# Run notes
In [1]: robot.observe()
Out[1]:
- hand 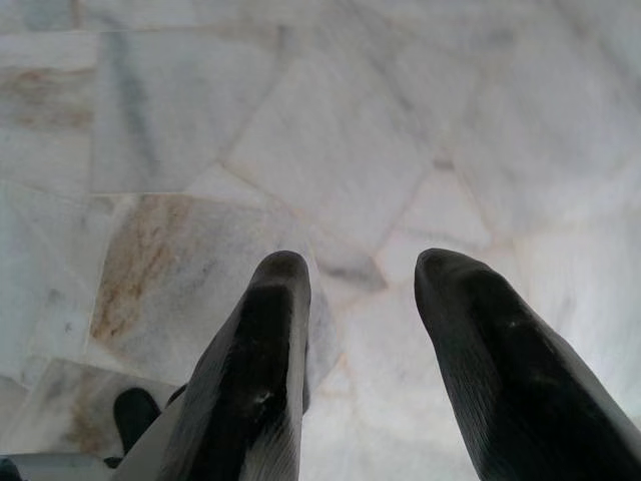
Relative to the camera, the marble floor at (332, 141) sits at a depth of 744 mm.
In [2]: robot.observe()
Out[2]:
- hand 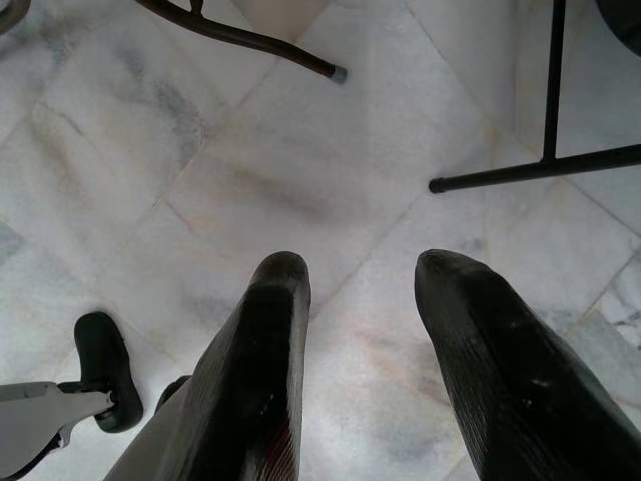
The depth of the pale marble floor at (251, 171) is 669 mm.
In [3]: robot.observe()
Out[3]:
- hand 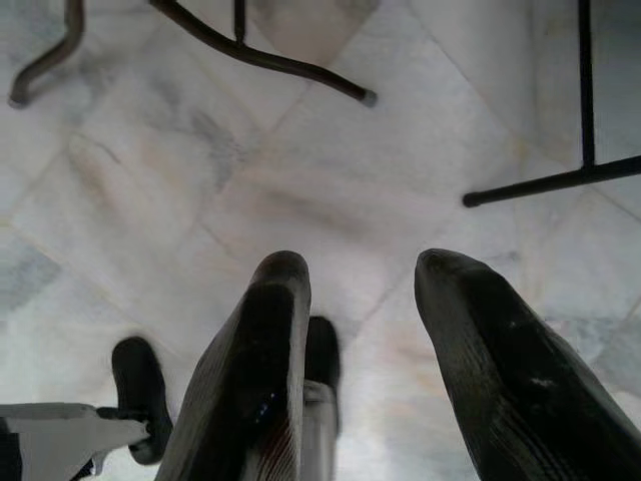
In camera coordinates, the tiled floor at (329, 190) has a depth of 679 mm.
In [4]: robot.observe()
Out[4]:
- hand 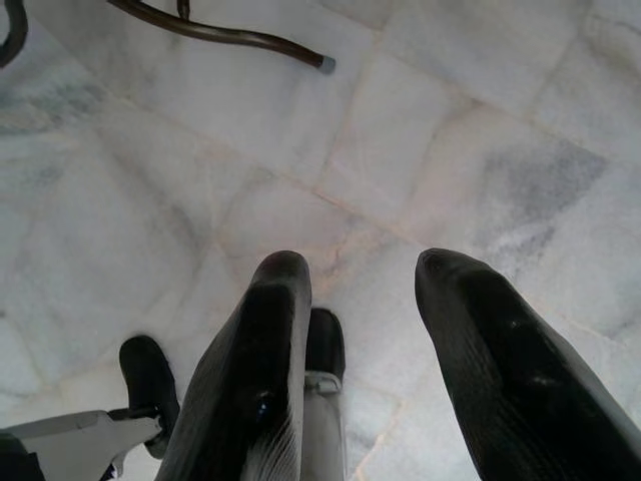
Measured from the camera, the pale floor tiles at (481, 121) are 659 mm away.
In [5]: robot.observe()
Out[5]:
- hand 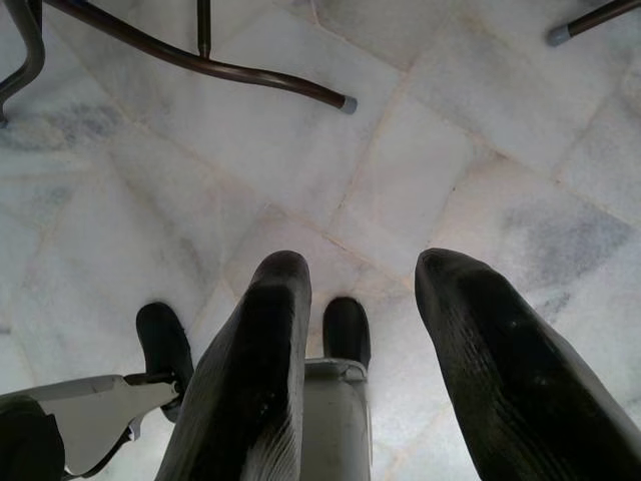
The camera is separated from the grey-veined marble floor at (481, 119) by 646 mm.
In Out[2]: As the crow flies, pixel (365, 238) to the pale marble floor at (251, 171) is 219 mm.
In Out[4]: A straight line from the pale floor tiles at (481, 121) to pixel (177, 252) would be 549 mm long.
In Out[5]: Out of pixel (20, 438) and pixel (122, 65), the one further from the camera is pixel (122, 65).
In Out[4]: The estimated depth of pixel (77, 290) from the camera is 690 mm.
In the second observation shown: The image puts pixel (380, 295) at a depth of 659 mm.
